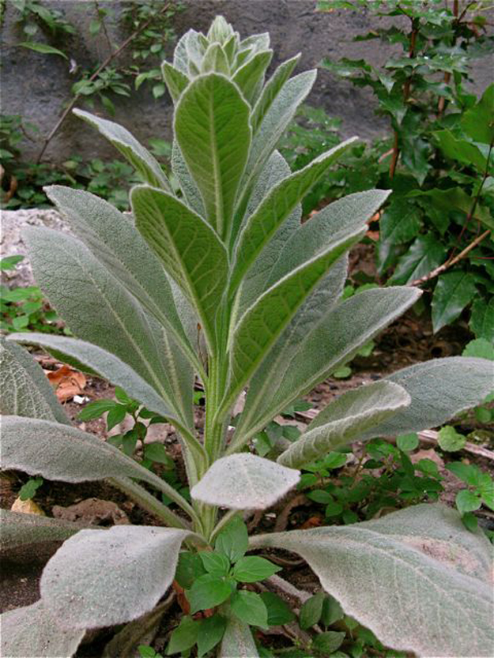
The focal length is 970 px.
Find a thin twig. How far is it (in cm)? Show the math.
Location: (450, 262)
Endpoints: (409, 285), (490, 231)
Apparent span = √((490 - 409)² + (285 - 231)²) = 97 px
Physical span ≈ 16.5 cm
Depth = focal length · physical span / apparent span = 970 · 16.5 / 97 = 165.0 cm
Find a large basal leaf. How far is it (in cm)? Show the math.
Location: (97, 305)
Endpoints: (29, 229), (179, 417)
Apparent span = √((179 - 29)² + (417 - 229)²) = 241 px
Physical span ≈ 27.7 cm
Depth = focal length · physical span / apparent span = 970 · 27.7 / 241 = 111.5 cm
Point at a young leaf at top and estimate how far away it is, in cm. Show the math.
Location: (214, 143)
Endpoints: (209, 73), (222, 238)
Apparent span = √((222 - 209)² + (238 - 73)²) = 166 px
Physical span ≈ 15.9 cm
Depth = focal length · physical span / apparent span = 970 · 15.9 / 166 = 92.9 cm
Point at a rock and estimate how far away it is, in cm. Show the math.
Location: (92, 513)
Endpoints: (51, 510), (126, 515)
Apparent span = √((126 - 51)² + (515 - 510)²) = 75 px
Physical span ≈ 9.3 cm
Depth = focal length · physical span / apparent span = 970 · 9.3 / 75 = 120.3 cm
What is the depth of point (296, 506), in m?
1.258
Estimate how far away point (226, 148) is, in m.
0.948
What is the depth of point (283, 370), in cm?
114.1
